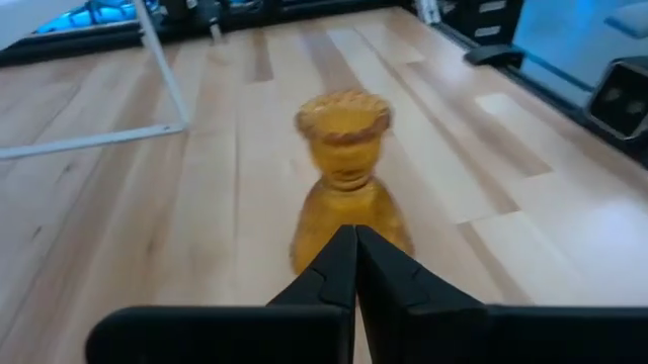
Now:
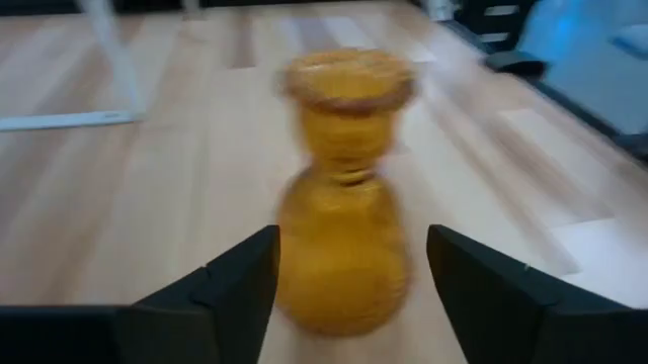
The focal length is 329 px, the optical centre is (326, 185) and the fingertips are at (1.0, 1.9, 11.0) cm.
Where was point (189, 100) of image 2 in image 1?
[224, 111]
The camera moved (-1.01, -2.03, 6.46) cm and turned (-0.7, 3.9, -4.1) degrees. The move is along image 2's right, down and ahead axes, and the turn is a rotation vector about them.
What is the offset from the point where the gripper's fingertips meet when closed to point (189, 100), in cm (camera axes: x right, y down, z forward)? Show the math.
Same point in image 1: (224, 111)
Lens distortion: small, but the shift is too small to rely on once the turn is undone
Estimated depth ≈ 27.8 cm
Right of the camera = (x - centre x) · depth / focal length = (189 - 326) · 27.8 / 329 = -11.6 cm
Down from the camera = (y - centre y) · depth / focal length = (100 - 185) · 27.8 / 329 = -7.2 cm
Offset = (right, down, depth) - fingertips = (-11.6, -7.2, 27.8) - (1.0, 1.9, 11.0) = (-12.6, -9.1, 16.8) cm
Would the fingertips close on that exact spot? no
